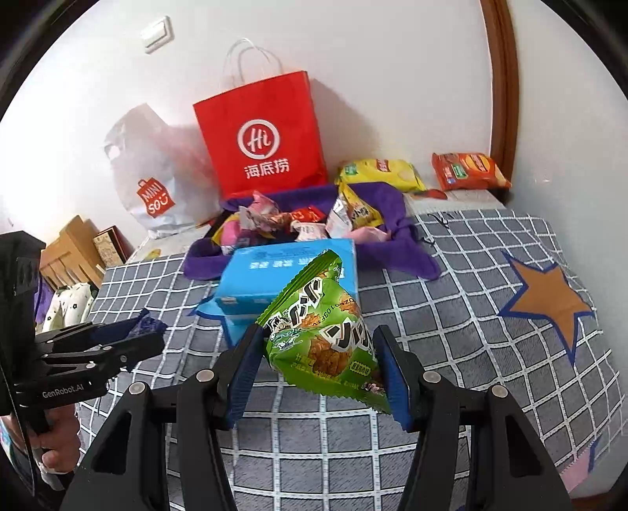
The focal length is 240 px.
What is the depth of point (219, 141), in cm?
41.2
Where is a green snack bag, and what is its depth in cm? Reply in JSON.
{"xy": [319, 341], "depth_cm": 9.1}
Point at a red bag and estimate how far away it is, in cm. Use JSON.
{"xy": [260, 128], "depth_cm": 39.7}
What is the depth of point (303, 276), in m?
0.123
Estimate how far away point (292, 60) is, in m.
0.372
